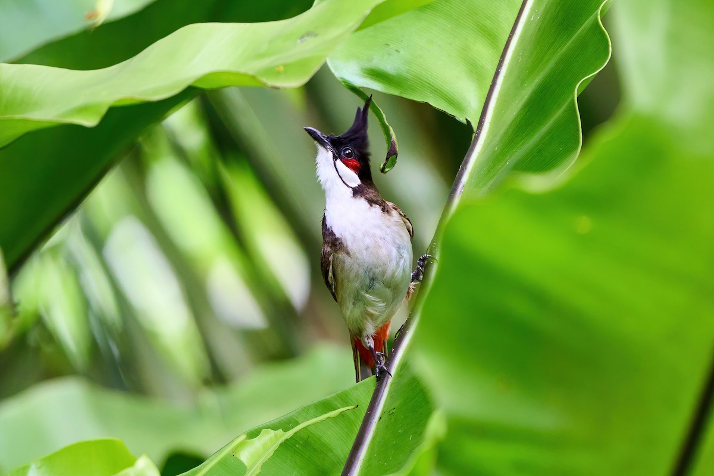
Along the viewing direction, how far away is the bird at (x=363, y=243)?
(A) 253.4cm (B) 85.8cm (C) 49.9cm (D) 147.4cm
(C)
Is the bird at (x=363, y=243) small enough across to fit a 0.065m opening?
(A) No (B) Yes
(B)
